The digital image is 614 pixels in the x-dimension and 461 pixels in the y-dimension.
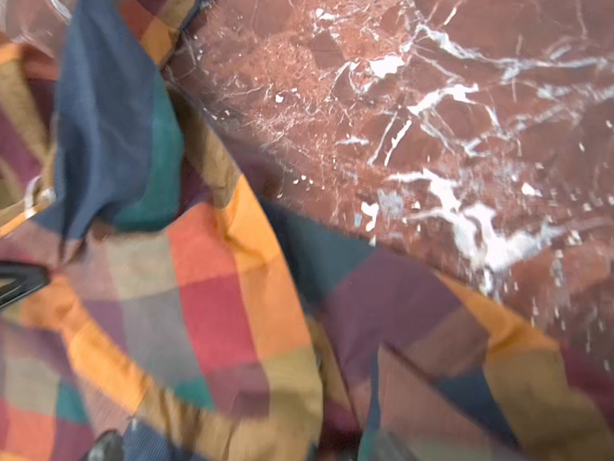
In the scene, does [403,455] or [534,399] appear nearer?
[403,455]

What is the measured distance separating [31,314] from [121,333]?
69mm

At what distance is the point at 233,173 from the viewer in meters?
0.23

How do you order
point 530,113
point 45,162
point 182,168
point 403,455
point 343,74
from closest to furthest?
1. point 403,455
2. point 45,162
3. point 182,168
4. point 530,113
5. point 343,74

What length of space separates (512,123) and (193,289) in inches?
8.53

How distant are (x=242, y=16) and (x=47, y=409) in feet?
1.06

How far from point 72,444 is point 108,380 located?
91 millimetres

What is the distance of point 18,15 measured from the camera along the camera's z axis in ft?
1.23

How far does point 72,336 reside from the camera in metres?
0.20

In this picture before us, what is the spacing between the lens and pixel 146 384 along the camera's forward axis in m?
0.20

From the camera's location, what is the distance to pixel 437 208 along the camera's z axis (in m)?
0.26

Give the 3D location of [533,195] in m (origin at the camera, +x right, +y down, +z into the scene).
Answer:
(0.128, -0.019, 0.251)

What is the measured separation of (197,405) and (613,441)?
0.19 meters

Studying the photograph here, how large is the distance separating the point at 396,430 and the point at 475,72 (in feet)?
0.70

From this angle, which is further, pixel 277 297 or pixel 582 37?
pixel 582 37

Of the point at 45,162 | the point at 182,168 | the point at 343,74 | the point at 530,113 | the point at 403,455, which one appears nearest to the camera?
the point at 403,455

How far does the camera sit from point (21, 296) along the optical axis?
204 mm

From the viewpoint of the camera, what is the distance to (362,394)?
0.732 ft

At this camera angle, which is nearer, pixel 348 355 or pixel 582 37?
pixel 348 355

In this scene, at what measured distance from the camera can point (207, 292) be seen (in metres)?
0.21

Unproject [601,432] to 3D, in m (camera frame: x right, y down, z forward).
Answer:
(0.127, 0.084, 0.196)

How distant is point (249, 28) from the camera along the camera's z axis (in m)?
0.32

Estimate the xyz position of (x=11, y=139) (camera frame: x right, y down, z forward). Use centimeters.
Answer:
(-18.0, -5.2, 20.7)
